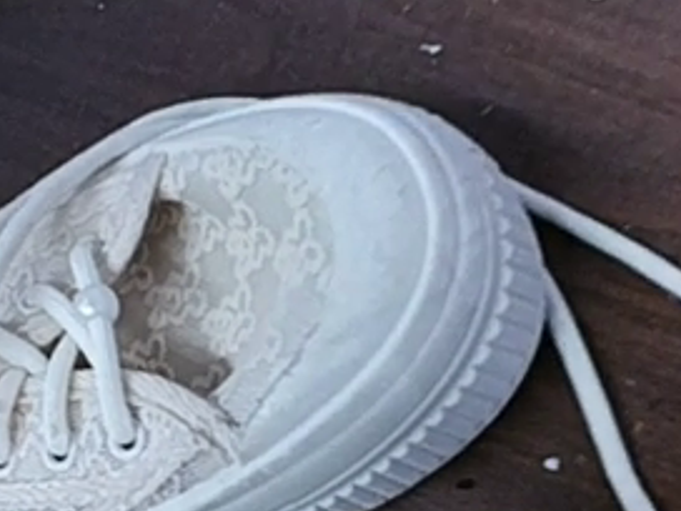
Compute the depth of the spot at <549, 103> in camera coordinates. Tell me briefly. Roughly 209 mm.
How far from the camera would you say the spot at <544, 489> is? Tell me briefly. Roughly 175 mm from the viewpoint.
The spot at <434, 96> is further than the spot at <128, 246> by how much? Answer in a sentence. The gap is 42 mm.
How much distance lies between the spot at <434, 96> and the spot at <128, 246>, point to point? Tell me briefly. About 91 mm apart.
